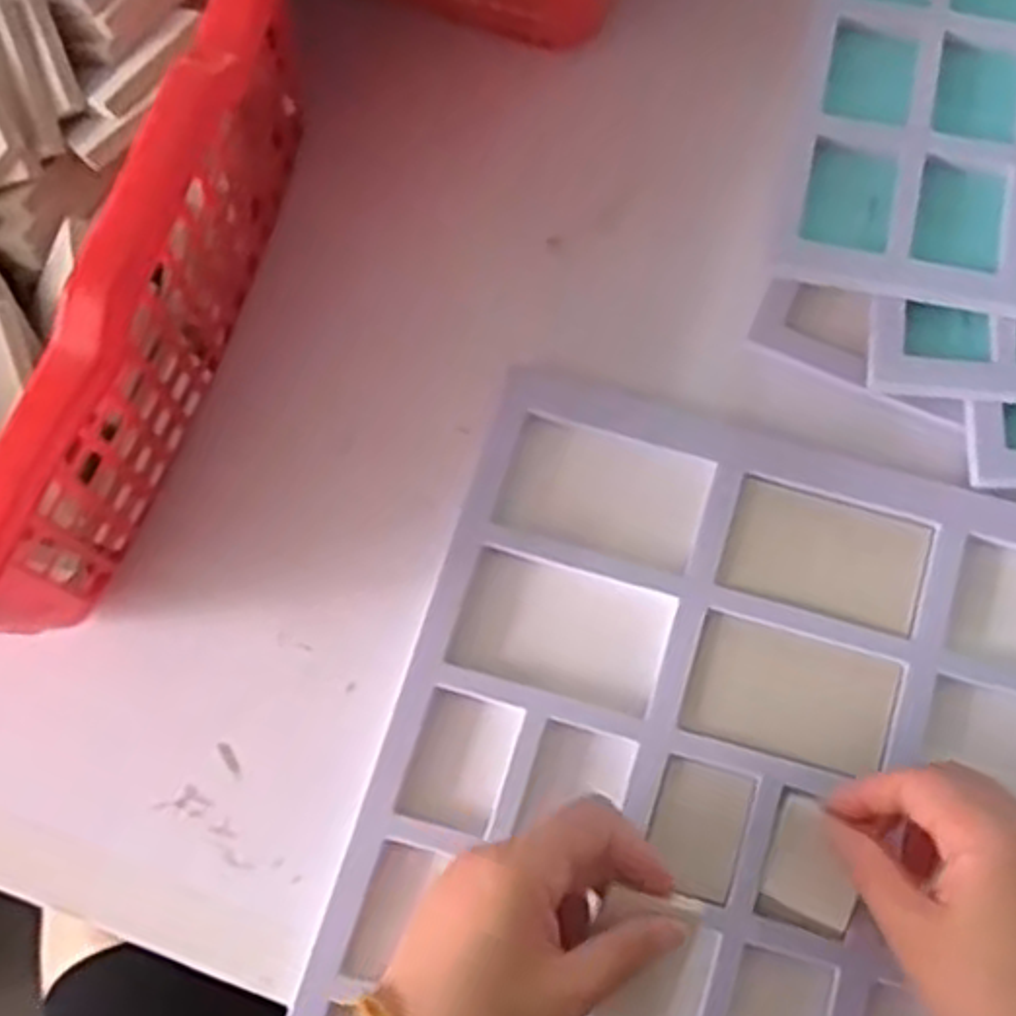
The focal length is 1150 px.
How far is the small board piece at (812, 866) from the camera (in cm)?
47.3
